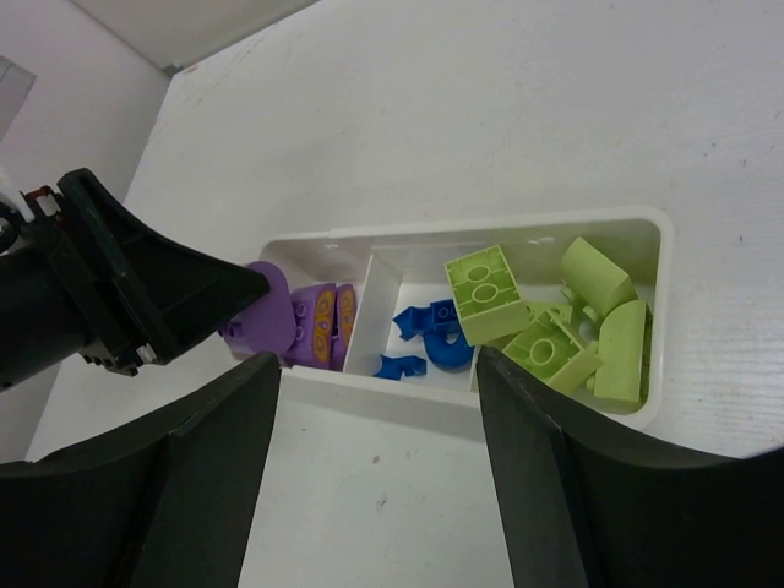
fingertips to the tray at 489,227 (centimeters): 13
